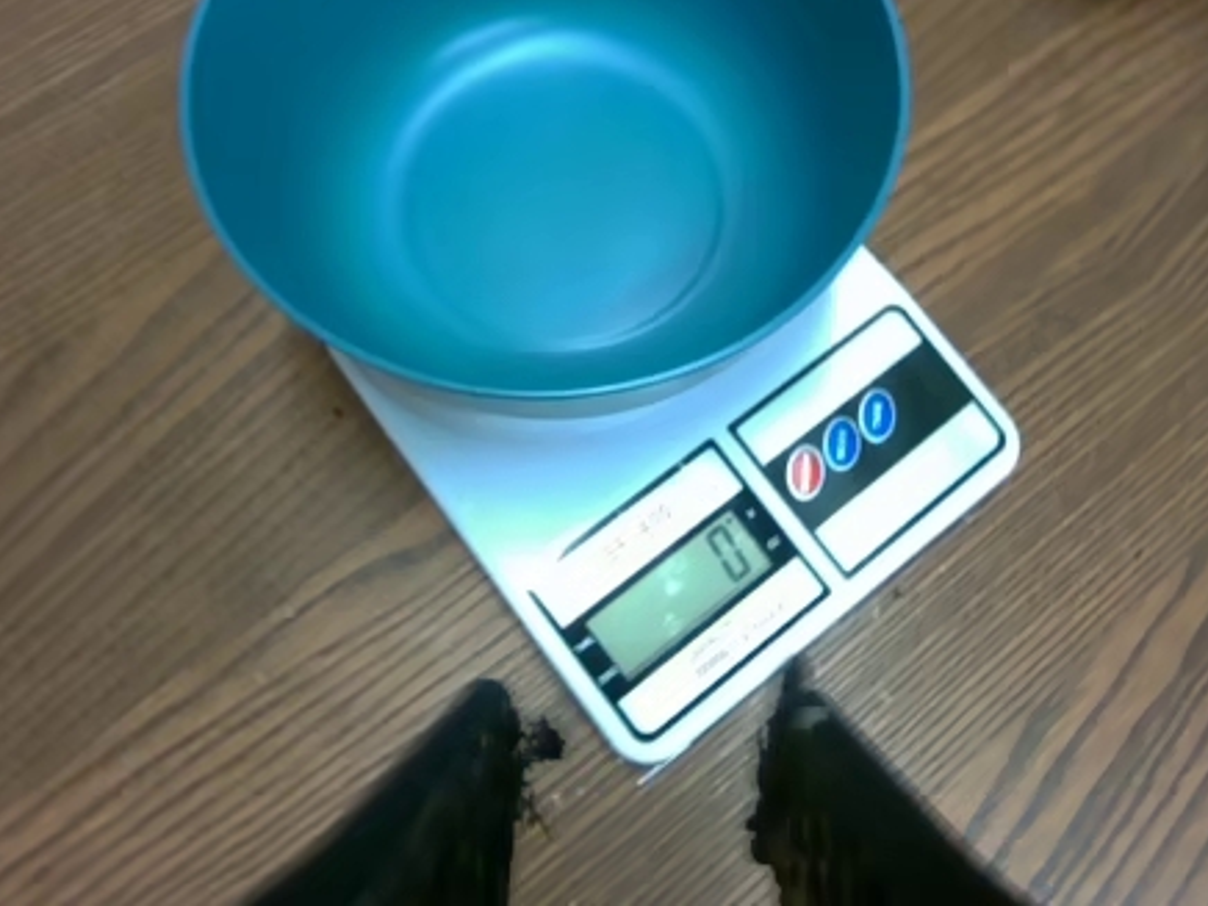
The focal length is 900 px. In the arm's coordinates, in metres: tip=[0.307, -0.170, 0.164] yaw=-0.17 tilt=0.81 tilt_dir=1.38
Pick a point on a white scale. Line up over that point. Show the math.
White scale: pixel (688, 522)
Spot straight below the gripper: (640, 737)
Offset right in the image ≈ 0.013 m
Offset up in the image ≈ 0.058 m
Image right, in the arm's axes = (cos(yaw), sin(yaw)) = (cos(-0.17), sin(-0.17)) = (0.986, -0.169)
Image up, in the arm's axes = (-sin(yaw), cos(yaw)) = (0.169, 0.986)
Move = offset right × image right + offset up × image up = 0.013 × (0.986, -0.169) + 0.058 × (0.169, 0.986) = (0.023, 0.055) m
Target = tip + move = (0.307, -0.170) + (0.023, 0.055) = (0.330, -0.115) m
Distance to move = √(0.023² + 0.055²) = 0.060 m
Already lined up (within 0.02 m)? 0.060 ≥ 0.02, so no
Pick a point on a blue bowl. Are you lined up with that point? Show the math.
Blue bowl: pixel (547, 112)
Spot straight below the gripper: (640, 737)
Offset right in the image ≈ -0.029 m
Offset up in the image ≈ 0.178 m
Image right, in the arm's axes = (cos(yaw), sin(yaw)) = (cos(-0.17), sin(-0.17)) = (0.986, -0.169)
Image up, in the arm's axes = (-sin(yaw), cos(yaw)) = (0.169, 0.986)
Move = offset right × image right + offset up × image up = -0.029 × (0.986, -0.169) + 0.178 × (0.169, 0.986) = (0.001, 0.180) m
Target = tip + move = (0.307, -0.170) + (0.001, 0.180) = (0.308, 0.010) m
Distance to move = √(0.001² + 0.180²) = 0.180 m
Lined up (within 0.02 m)? 0.180 ≥ 0.02, so no
